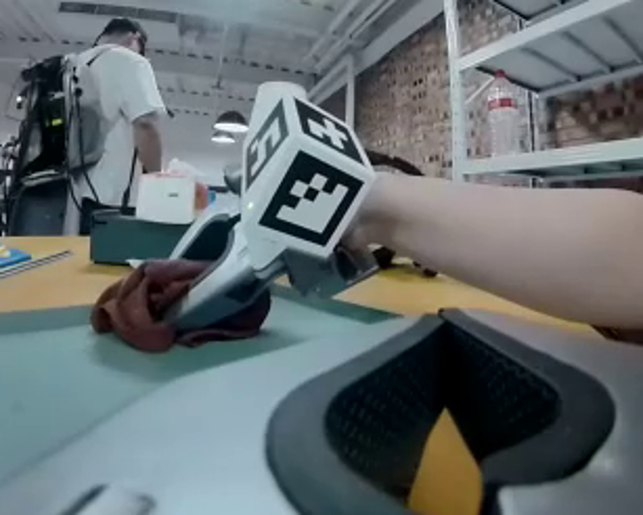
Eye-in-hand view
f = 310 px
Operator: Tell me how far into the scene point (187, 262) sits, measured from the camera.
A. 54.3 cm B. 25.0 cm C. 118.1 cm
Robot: B. 25.0 cm
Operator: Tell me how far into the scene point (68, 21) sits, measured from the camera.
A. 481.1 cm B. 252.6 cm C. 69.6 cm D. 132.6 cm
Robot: B. 252.6 cm
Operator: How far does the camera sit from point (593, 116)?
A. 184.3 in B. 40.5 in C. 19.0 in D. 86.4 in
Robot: B. 40.5 in
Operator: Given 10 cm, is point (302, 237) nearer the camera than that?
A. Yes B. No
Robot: B. No
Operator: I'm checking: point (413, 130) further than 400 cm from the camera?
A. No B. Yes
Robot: A. No
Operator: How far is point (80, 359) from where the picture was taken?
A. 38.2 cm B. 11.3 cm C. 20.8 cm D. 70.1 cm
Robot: C. 20.8 cm
